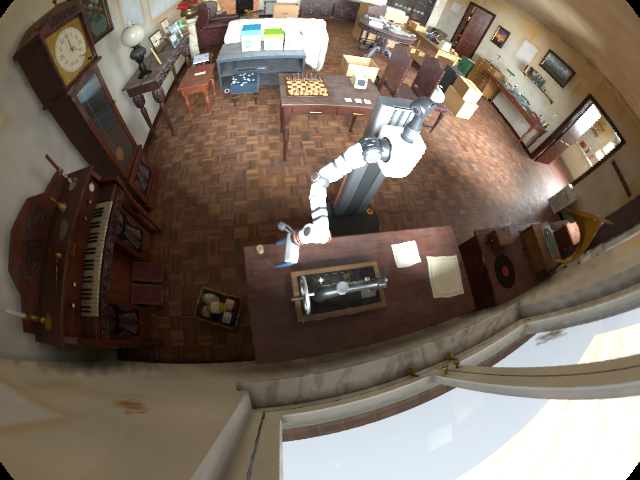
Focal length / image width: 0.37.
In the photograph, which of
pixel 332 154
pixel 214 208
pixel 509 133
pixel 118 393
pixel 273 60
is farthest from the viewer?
pixel 509 133

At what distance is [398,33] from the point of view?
111.72 inches

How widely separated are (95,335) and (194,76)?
8.860ft

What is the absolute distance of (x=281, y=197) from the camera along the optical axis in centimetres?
204.2

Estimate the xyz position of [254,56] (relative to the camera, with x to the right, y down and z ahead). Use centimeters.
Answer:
(-78.2, -219.1, 212.5)

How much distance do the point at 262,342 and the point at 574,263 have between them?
9.826ft

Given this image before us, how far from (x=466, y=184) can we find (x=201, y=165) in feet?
10.151

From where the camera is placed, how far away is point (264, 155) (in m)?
2.202

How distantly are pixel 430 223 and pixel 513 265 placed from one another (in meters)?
1.007

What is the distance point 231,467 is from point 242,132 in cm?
267.1

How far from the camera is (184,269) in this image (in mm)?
1665

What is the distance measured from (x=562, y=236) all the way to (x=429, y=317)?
1964 mm

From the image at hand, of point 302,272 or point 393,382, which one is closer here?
point 393,382

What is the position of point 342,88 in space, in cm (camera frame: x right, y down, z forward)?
(19.4, -130.5, 172.5)

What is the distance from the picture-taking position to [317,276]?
1040 millimetres

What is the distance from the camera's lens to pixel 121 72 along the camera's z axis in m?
1.236

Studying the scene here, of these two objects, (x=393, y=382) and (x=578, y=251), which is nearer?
(x=393, y=382)

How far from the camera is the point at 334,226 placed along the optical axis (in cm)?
173.6

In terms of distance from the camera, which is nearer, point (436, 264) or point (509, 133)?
point (436, 264)

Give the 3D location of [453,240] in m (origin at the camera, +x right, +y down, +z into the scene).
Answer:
(0.838, 0.003, 1.310)

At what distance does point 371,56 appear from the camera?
3.645 metres

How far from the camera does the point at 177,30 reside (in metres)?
1.653

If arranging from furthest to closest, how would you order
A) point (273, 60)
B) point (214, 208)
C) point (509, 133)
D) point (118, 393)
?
point (509, 133) → point (273, 60) → point (214, 208) → point (118, 393)
